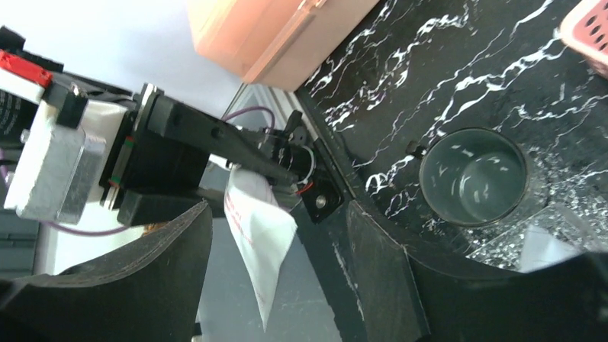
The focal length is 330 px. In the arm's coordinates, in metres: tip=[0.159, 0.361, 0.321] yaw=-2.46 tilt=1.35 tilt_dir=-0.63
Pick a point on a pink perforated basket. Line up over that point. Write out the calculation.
Pink perforated basket: pixel (584, 25)
Going straight down, the gripper lands at: (494, 243)
Offset right in the picture ≈ 0.118 m
Offset up in the picture ≈ 0.154 m
Picture right, in the arm's axes = (cos(yaw), sin(yaw)) = (cos(-2.46), sin(-2.46)) = (-0.777, -0.630)
Picture up, in the arm's axes = (-sin(yaw), cos(yaw)) = (0.630, -0.777)
Move = offset right × picture right + offset up × picture up = 0.118 × (-0.777, -0.630) + 0.154 × (0.630, -0.777) = (0.005, -0.194) m
Target = tip + move = (0.159, 0.361) + (0.005, -0.194) = (0.164, 0.167) m
Distance to move = √(0.005² + (-0.194)²) = 0.194 m
Lined up to begin with (within 0.02 m)? 0.194 ≥ 0.02, so no
